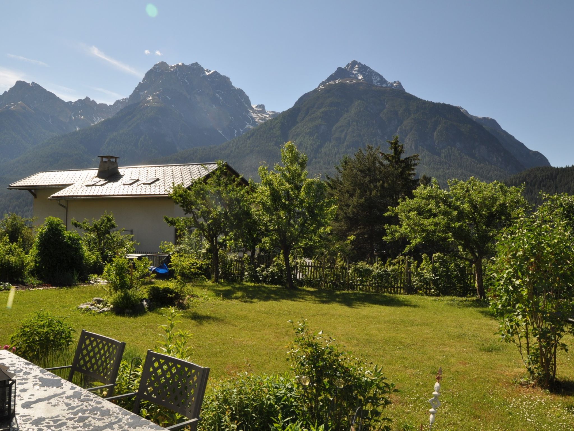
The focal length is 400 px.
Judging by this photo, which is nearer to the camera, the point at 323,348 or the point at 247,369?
the point at 323,348

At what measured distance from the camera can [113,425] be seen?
238cm

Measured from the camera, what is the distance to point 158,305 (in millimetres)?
11266

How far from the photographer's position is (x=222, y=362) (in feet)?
22.0

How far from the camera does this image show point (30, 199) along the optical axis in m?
76.1

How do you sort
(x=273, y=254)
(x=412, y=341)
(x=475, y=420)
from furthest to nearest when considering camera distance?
(x=273, y=254), (x=412, y=341), (x=475, y=420)

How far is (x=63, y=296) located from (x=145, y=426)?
1155 cm

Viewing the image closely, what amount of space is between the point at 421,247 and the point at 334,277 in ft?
44.9

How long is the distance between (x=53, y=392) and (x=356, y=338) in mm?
6889

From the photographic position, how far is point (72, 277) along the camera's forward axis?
14805 millimetres

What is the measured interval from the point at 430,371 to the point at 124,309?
7.60 metres

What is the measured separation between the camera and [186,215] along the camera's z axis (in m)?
24.2

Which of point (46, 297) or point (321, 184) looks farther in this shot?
point (321, 184)

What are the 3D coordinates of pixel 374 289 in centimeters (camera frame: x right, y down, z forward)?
(361, 308, 1667)

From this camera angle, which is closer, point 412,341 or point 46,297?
point 412,341

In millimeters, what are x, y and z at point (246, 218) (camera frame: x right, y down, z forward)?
(-1713, 125, 17172)

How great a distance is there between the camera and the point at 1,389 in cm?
227

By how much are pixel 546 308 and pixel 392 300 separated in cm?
904

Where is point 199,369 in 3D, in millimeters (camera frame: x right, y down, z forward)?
(-659, 1161, 3045)

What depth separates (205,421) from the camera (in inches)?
141

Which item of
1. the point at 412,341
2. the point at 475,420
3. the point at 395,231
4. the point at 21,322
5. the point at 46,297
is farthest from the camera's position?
the point at 395,231

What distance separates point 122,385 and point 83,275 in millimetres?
13365

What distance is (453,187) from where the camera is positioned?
13.3 m
